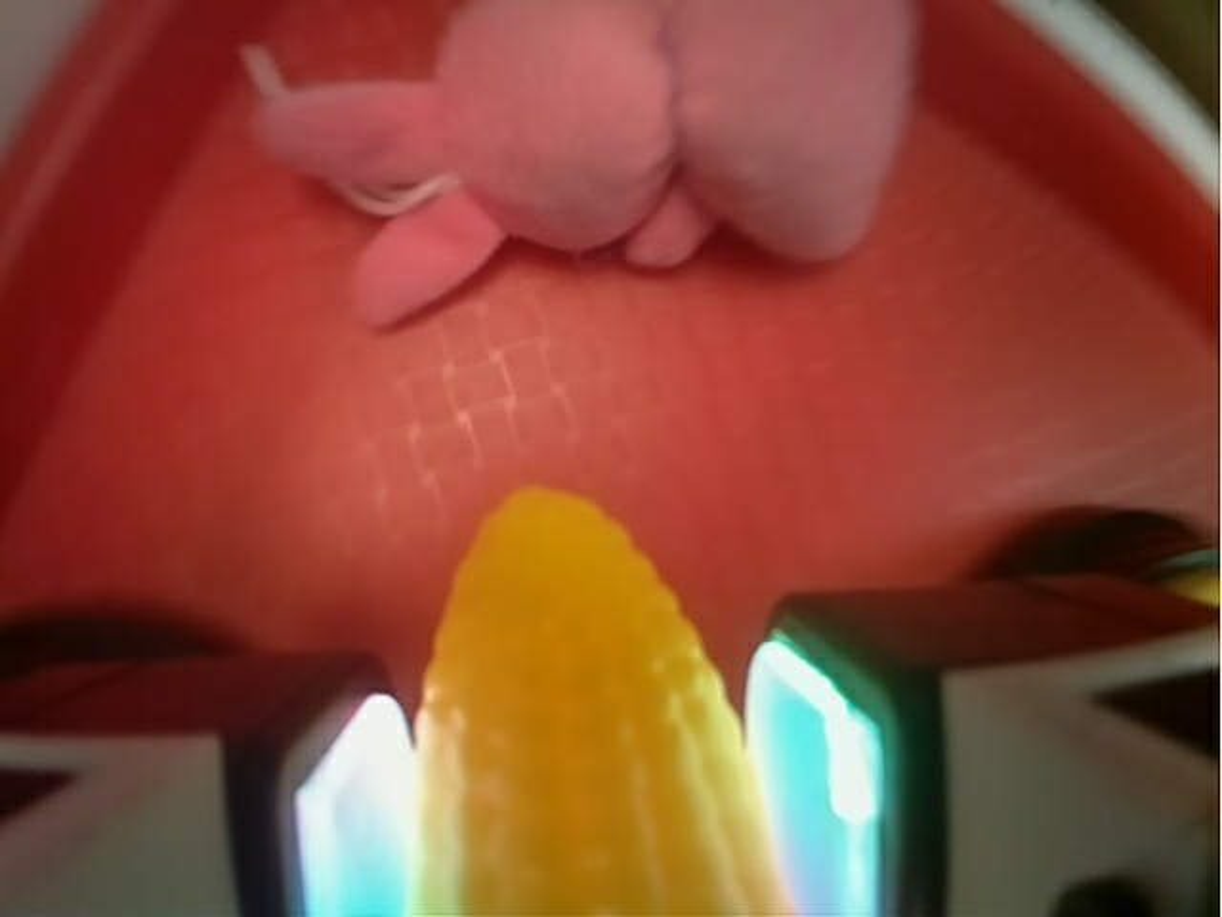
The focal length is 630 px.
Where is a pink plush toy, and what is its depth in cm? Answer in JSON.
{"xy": [575, 125], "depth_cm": 7.4}
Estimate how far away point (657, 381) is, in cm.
10.6
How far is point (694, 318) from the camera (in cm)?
10.7
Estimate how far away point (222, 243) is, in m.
0.097
